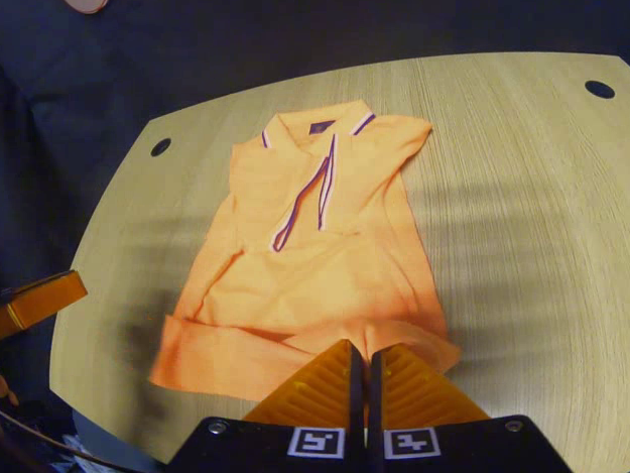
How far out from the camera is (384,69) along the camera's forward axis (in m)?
0.500

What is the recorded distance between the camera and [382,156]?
0.376 meters

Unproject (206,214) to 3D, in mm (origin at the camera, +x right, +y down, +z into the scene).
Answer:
(-153, -32, 437)

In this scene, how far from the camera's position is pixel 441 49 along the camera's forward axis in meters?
0.459

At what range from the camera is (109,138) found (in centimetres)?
73.2

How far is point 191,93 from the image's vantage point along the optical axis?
24.72 inches

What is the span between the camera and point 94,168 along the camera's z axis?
0.794m

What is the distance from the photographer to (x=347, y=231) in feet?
1.081

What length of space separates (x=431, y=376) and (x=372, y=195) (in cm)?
26.4

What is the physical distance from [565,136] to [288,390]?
43.2 cm

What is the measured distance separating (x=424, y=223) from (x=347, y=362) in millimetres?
229

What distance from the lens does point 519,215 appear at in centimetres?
28.0

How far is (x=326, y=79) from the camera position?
0.539 meters

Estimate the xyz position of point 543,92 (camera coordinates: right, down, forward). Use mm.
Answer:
(340, -243, 353)

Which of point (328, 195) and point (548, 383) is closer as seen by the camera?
point (548, 383)

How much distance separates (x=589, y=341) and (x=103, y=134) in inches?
41.65

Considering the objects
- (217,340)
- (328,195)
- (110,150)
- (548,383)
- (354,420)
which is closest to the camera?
(354,420)

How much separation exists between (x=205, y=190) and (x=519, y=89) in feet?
1.687

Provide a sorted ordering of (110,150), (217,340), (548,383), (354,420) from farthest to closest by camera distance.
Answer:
1. (110,150)
2. (217,340)
3. (548,383)
4. (354,420)

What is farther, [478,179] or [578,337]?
[478,179]

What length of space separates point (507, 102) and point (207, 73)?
1.874ft

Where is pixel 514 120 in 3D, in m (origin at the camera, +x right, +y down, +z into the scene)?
(0.262, -0.172, 0.346)

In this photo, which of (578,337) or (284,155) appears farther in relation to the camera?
(284,155)
